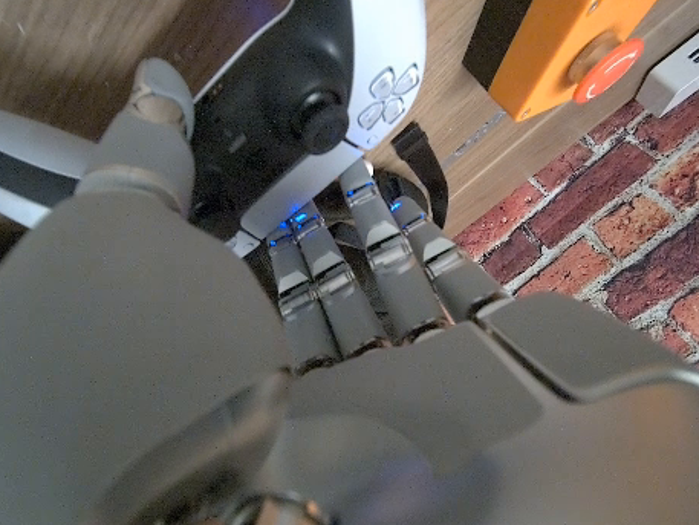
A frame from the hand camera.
From the viewpoint of this photo, the spot at (57,6) is 0.120 m away.
Looking at the spot at (219,227) and the spot at (497,190), the camera sits closer to the spot at (219,227).
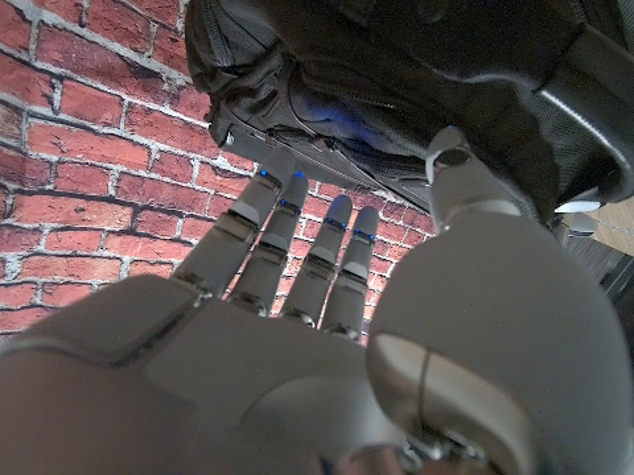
From the viewpoint of this photo, the spot at (194,141) is 0.686 m away.
Looking at the spot at (425,99) and the spot at (62,144), the camera sits closer to the spot at (425,99).
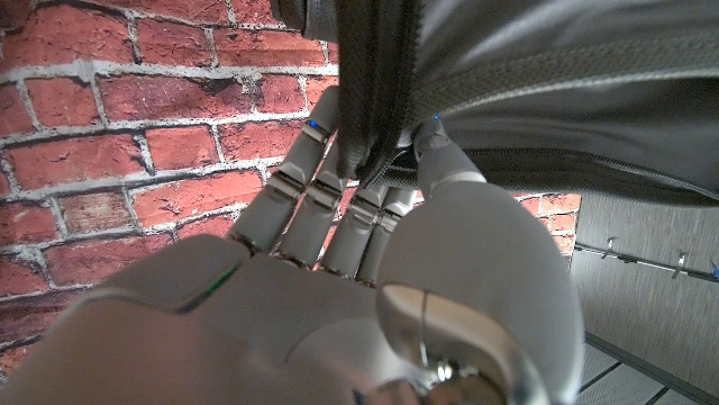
From the viewpoint of this photo, the spot at (655,325) is 1.480 m away.
Looking at the spot at (233,66) and the spot at (636,320), the camera sits closer to the spot at (233,66).
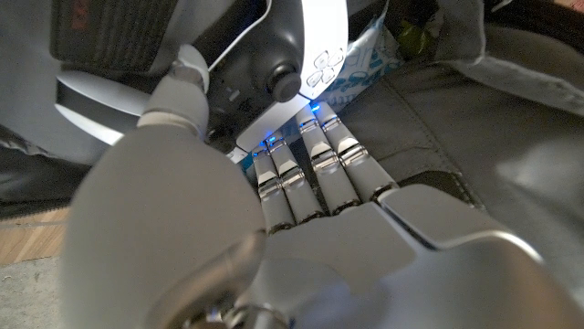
From the viewpoint of this photo, the spot at (406,15) is 0.196 m away.
Looking at the spot at (77,164) and the spot at (406,50), the camera sits closer to the spot at (77,164).
